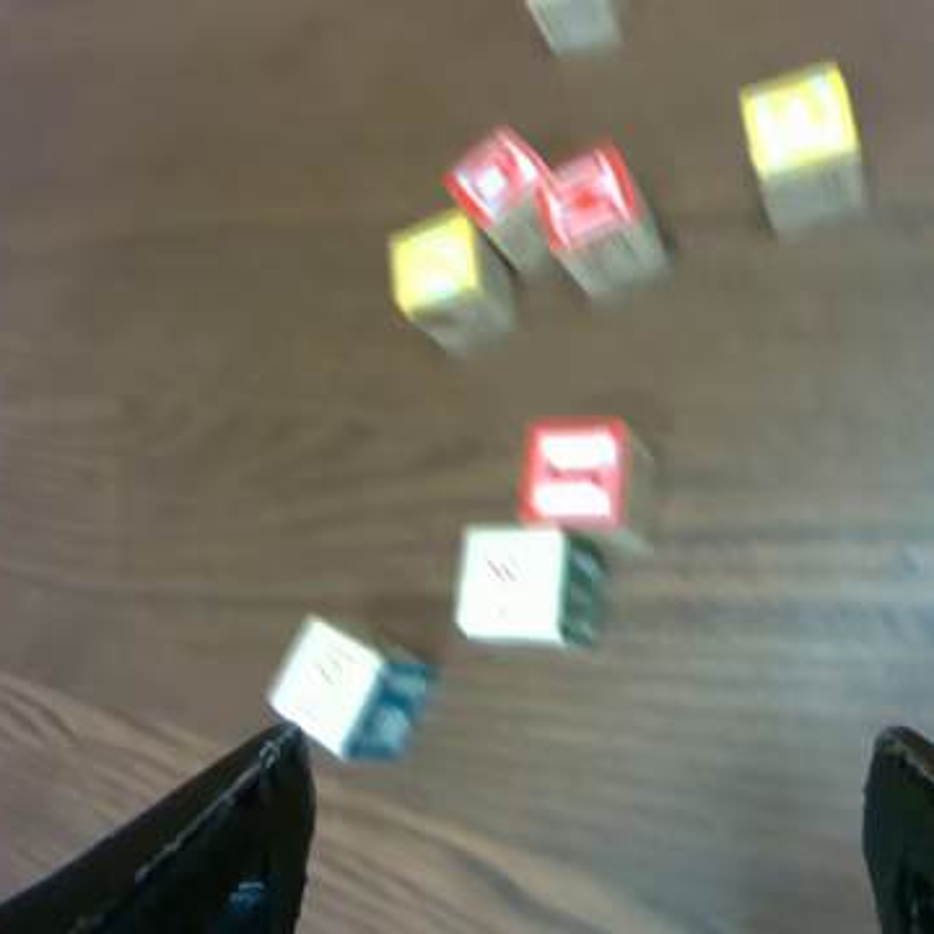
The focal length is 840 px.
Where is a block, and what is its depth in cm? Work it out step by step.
Pixel: (351, 686)
Edges: (287, 662), (414, 726)
Size in the image = sqrt((414 - 287)**2 + (726 - 662)**2) = 142 px
True size ~ 4.4 cm
Distance = focal length * true size / size in the image = 840 * 4.4 / 142 = 26.0 cm
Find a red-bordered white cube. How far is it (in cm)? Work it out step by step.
Pixel: (587, 465)
Edges: (525, 474), (651, 486)
Size in the image = sqrt((651 - 525)**2 + (486 - 474)**2) = 127 px
True size ~ 3.7 cm
Distance = focal length * true size / size in the image = 840 * 3.7 / 127 = 24.5 cm
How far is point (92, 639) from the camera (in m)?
0.330
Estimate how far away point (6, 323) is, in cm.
42.3
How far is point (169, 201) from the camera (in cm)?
40.3
